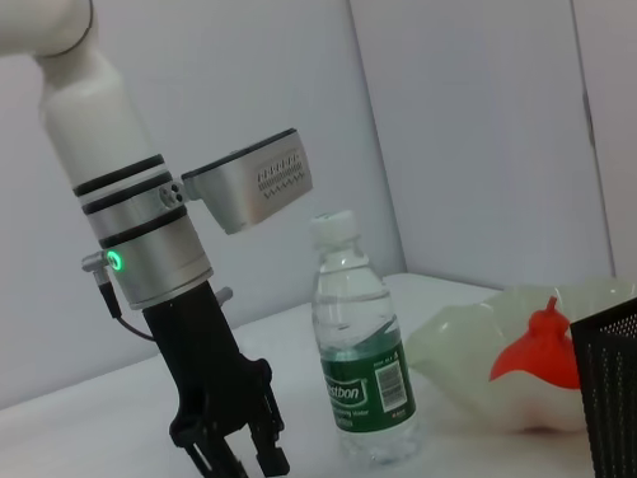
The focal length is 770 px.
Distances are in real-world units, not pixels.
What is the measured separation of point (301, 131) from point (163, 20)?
0.218 meters

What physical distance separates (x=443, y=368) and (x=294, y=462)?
136mm

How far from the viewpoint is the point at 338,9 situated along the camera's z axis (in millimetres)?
1018

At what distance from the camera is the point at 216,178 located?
1.474ft

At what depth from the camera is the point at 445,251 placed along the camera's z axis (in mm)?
977

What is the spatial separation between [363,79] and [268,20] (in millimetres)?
149

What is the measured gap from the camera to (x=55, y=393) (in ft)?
2.902

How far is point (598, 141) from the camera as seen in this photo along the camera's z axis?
0.689 metres

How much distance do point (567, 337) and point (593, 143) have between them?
0.236 meters

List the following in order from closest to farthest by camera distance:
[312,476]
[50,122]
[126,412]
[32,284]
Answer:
[50,122], [312,476], [126,412], [32,284]

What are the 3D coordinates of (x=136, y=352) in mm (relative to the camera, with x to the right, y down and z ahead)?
(-222, 139, 944)

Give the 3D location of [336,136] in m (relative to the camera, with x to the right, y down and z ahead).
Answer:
(0.024, -0.137, 1.034)

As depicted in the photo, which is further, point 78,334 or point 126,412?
point 78,334

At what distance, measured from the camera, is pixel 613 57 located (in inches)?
25.54

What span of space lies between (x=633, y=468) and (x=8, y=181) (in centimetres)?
72.0

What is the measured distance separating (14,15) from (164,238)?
143 mm

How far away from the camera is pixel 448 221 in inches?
37.43

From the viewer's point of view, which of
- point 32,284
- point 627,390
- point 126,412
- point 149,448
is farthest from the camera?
point 32,284

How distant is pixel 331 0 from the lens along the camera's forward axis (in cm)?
101.2

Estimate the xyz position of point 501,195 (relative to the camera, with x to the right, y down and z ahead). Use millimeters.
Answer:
(199, -48, 838)

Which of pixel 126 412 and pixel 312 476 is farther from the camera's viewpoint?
pixel 126 412

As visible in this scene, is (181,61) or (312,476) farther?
(181,61)

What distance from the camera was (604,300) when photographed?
2.068ft
